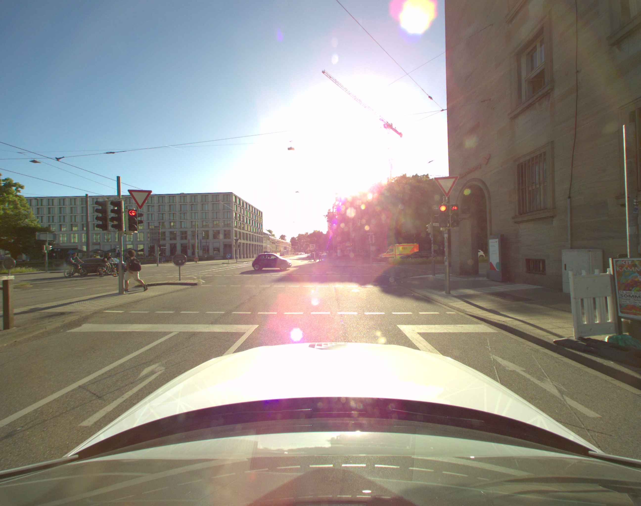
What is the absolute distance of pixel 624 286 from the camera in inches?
140

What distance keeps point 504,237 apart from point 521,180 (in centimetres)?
227

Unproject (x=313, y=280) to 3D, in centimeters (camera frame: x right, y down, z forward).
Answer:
(-64, 162, 1349)

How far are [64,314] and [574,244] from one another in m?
14.3

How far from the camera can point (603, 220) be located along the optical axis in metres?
6.44

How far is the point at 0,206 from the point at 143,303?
2251 inches

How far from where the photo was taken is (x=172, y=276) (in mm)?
17538

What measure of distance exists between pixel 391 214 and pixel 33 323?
42170mm

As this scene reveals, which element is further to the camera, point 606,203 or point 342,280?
point 342,280

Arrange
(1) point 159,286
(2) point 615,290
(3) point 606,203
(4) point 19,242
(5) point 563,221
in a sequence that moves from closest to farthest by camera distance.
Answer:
(2) point 615,290, (3) point 606,203, (5) point 563,221, (1) point 159,286, (4) point 19,242

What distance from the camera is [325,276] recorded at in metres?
16.0

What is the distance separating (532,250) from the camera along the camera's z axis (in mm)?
8708

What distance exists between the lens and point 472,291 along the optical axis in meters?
8.57

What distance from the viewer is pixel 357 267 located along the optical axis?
2237 cm

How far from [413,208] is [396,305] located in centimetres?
4555

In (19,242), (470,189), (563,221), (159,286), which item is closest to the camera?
(563,221)

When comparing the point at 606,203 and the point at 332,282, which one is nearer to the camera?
the point at 606,203

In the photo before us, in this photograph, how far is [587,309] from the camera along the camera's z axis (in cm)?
365

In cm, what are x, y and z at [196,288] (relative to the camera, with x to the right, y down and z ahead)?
(-575, 162, 1074)

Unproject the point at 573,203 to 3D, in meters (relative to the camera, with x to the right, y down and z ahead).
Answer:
(7.49, -1.44, 7.24)

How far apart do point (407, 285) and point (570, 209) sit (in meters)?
6.01

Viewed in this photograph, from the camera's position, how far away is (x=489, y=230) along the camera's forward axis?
11.0 meters

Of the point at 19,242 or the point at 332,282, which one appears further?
the point at 19,242
